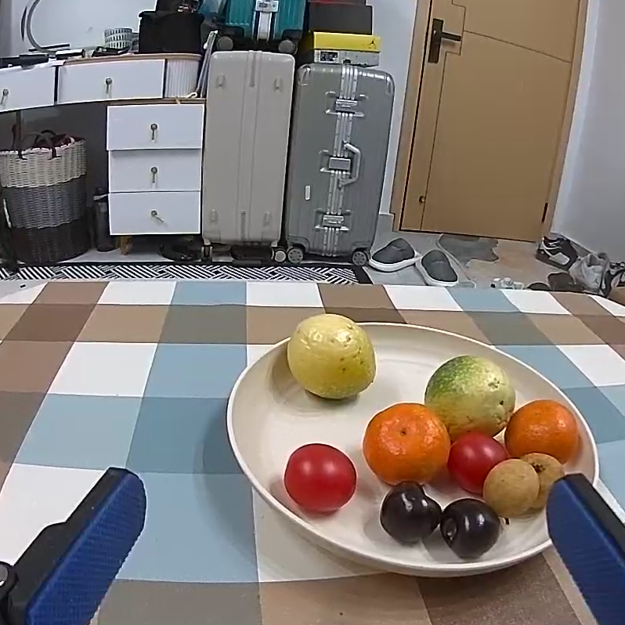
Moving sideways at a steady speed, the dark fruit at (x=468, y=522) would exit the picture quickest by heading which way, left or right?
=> right
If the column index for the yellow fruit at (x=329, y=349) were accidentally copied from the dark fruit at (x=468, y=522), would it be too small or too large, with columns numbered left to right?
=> too large
